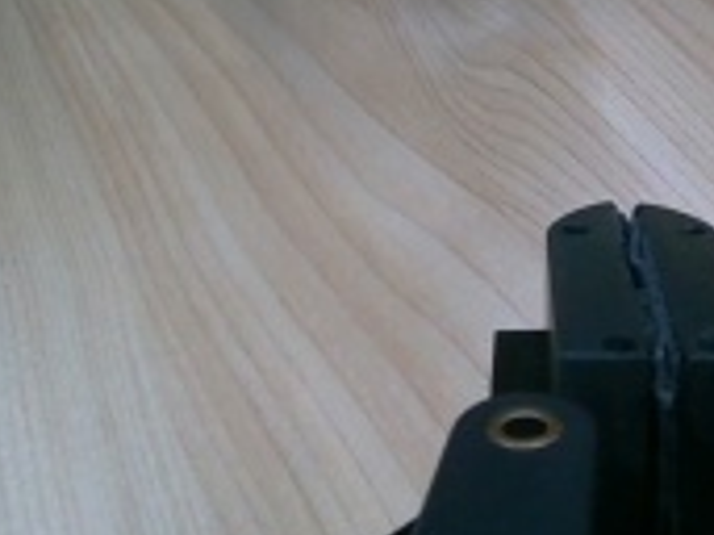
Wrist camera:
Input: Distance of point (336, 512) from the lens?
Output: 18.5 cm
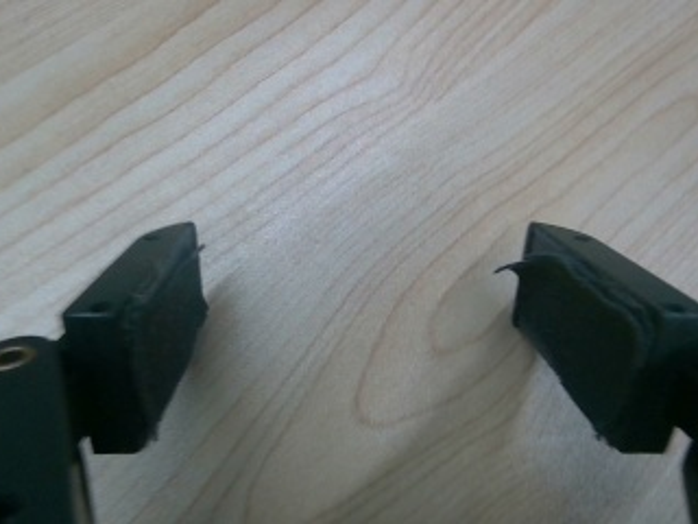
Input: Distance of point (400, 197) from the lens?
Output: 11.7 cm
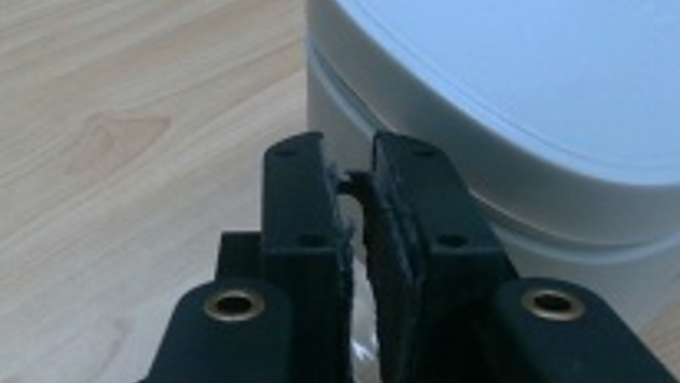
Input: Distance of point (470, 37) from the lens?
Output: 10.1 cm
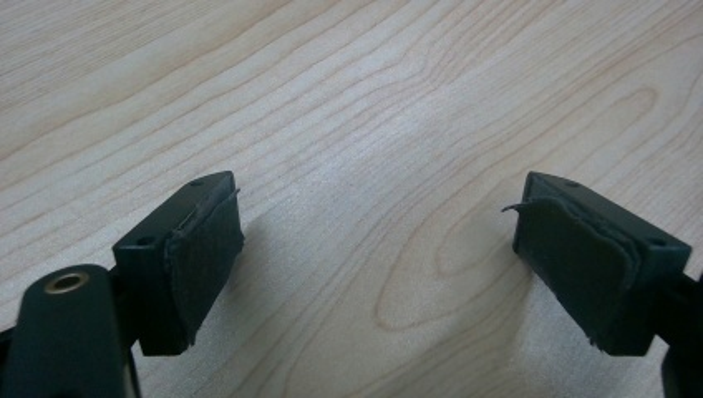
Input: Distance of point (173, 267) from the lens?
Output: 6.2 cm
